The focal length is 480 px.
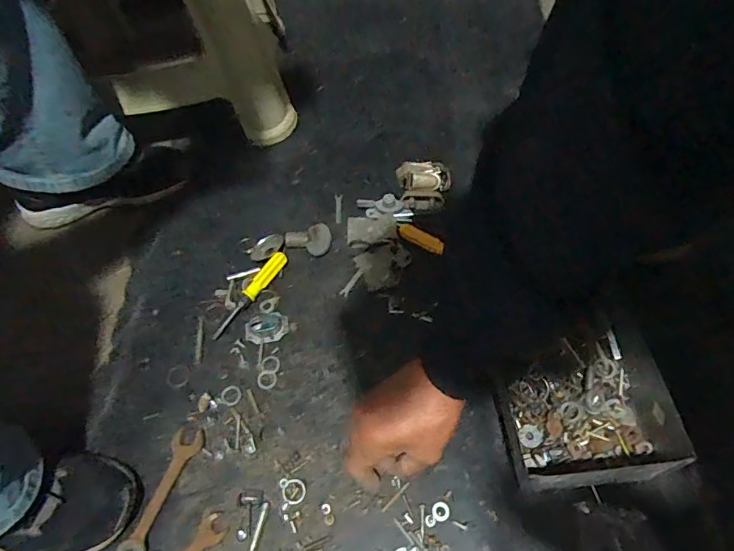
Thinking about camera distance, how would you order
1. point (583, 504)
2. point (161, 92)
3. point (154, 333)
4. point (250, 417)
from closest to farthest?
point (583, 504) → point (250, 417) → point (154, 333) → point (161, 92)

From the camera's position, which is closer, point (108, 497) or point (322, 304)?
point (108, 497)

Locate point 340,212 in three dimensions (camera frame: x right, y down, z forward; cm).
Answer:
(-3.7, -8.7, 66.6)

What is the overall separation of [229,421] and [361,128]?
1.555 ft

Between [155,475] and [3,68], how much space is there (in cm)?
41.9

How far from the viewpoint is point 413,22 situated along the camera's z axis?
0.859m

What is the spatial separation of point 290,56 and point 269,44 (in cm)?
3.9

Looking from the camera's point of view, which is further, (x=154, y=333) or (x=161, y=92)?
(x=161, y=92)

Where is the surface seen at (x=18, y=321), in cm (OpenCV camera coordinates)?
(-40.1, 5.3, 55.4)

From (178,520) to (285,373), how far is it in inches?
6.76

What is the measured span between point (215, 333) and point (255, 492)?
185 millimetres

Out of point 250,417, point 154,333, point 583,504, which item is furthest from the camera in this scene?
point 154,333

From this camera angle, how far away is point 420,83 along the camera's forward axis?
810mm

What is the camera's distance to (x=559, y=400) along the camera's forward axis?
1.576ft

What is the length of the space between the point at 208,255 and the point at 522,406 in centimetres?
41.9

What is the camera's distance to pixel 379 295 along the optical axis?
1.911 ft

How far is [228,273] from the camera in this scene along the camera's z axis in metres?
0.602

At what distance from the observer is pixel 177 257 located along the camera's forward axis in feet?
2.052

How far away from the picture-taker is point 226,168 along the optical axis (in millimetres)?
697

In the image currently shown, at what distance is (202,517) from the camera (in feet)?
1.506

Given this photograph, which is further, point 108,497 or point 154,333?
point 154,333

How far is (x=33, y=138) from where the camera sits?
541mm

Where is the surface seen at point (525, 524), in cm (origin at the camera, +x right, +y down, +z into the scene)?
(14.6, 22.9, 44.2)
